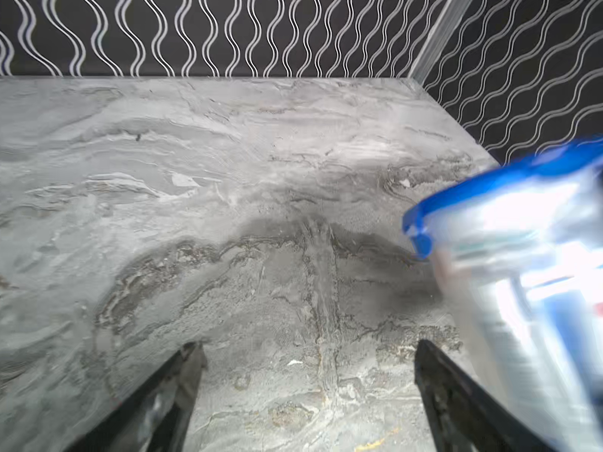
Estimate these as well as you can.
**Which is closer: the spot at pixel (x=185, y=18), the spot at pixel (x=222, y=269)?**
The spot at pixel (x=222, y=269)

**Which is closer: the spot at pixel (x=265, y=316), the spot at pixel (x=222, y=408)?**
The spot at pixel (x=222, y=408)

**The spot at pixel (x=254, y=304) is less than 10 centimeters from camera, true? True or false?**
False

**Need depth of the spot at pixel (x=9, y=200) from the camera. (in centimetres)**
~26.9 centimeters

**how far away is the spot at pixel (x=96, y=208) from the camera in this shot
(in centimetres)**
~28.6 centimeters

